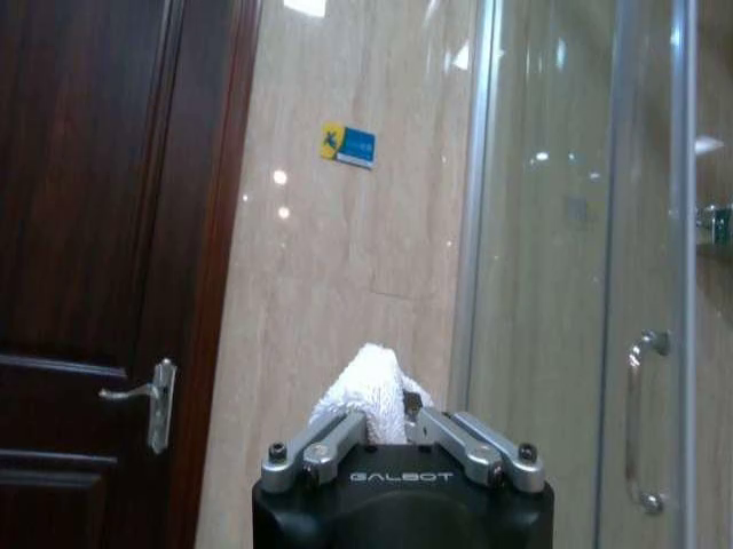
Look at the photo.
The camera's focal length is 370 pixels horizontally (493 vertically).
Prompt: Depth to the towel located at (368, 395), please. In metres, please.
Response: 0.177 metres

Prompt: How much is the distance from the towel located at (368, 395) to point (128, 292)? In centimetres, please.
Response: 83.9 centimetres

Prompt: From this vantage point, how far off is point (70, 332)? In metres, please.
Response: 0.792 metres

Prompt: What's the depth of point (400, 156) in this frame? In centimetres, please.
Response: 88.1 centimetres

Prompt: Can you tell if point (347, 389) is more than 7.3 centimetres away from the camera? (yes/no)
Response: yes

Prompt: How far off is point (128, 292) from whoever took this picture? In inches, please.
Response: 32.3 inches

